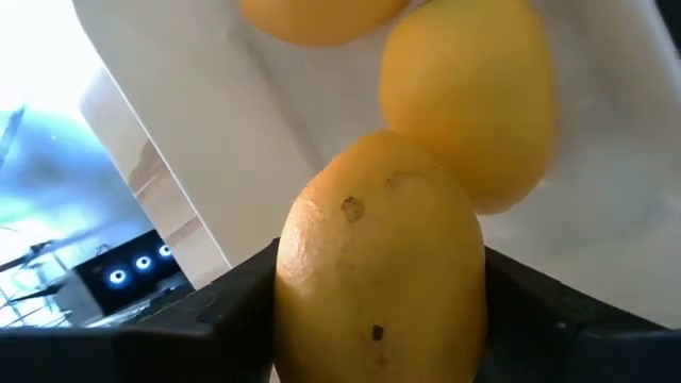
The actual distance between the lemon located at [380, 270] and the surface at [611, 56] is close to 124 mm.
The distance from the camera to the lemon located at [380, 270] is 71 mm.
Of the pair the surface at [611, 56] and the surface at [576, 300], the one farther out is the surface at [611, 56].
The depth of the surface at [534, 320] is 68 mm.
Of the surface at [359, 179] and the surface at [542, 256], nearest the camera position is the surface at [359, 179].
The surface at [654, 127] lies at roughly 127 mm from the camera.
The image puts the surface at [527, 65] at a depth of 95 mm.
